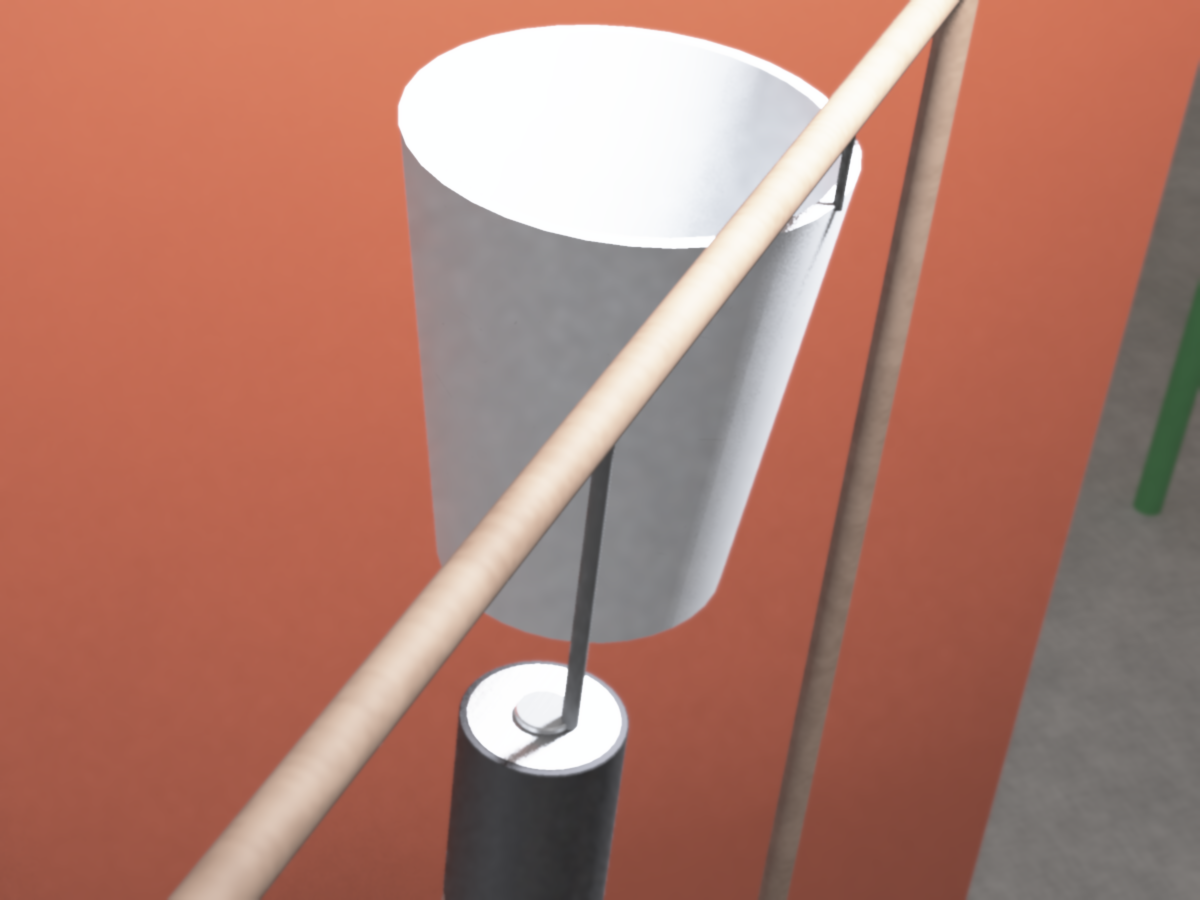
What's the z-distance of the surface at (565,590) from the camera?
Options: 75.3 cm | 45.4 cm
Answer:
45.4 cm
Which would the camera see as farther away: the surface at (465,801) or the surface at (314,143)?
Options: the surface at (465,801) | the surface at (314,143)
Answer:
the surface at (314,143)
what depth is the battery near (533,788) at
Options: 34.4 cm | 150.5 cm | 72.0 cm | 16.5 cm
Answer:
34.4 cm
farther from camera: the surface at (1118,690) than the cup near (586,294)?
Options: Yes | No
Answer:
Yes
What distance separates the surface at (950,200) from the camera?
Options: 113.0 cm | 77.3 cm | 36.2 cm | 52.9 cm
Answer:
77.3 cm
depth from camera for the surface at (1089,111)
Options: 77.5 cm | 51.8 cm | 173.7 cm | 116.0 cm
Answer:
77.5 cm
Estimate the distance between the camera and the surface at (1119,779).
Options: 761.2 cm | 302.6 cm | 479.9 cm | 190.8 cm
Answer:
190.8 cm
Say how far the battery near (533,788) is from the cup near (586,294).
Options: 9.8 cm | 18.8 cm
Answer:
9.8 cm
